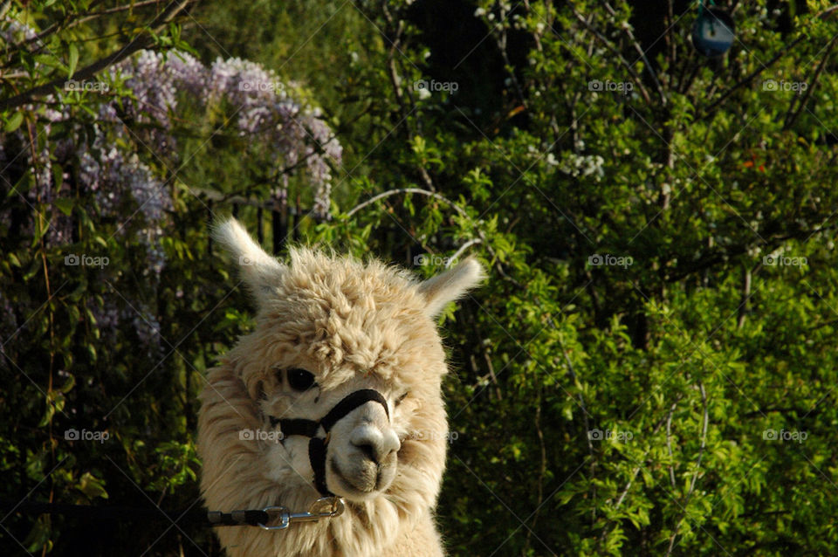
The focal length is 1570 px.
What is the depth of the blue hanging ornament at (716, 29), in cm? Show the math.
Edge pixels: (711, 4), (711, 57)
Real size ~ 27.2 cm
Apparent size = 57 - 4 = 53 px
Distance from the camera = focal length * real size / apparent size = 1570 * 27.2 / 53 = 805.7 cm
